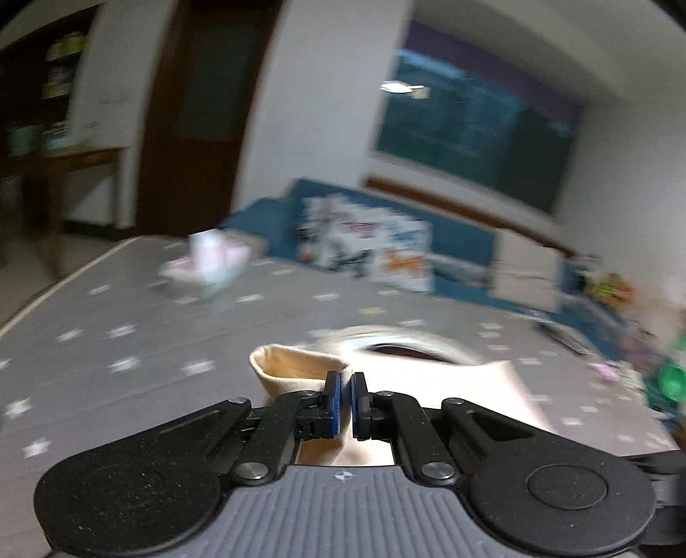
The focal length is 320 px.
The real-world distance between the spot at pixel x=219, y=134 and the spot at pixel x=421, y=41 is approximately 1834 mm.
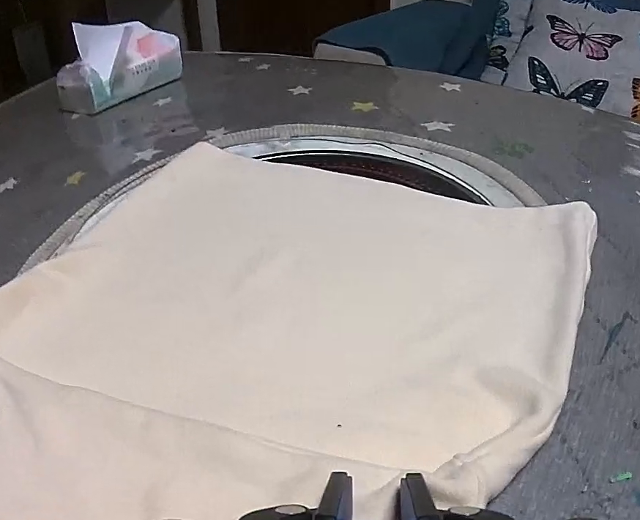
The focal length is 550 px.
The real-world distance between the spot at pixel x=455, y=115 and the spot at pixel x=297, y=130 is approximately 136 mm.
